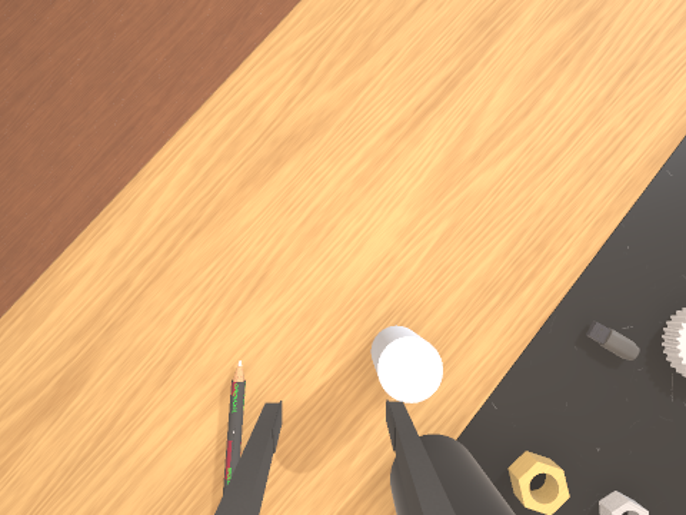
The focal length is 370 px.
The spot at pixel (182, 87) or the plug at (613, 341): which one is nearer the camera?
the plug at (613, 341)
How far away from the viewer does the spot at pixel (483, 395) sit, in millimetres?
~280 millimetres
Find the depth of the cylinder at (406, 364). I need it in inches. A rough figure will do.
~9 inches
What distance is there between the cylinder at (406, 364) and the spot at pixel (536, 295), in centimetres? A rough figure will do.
~13 centimetres
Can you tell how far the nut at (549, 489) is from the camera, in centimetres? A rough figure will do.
~27 centimetres
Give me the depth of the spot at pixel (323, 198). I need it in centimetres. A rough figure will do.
~29 centimetres
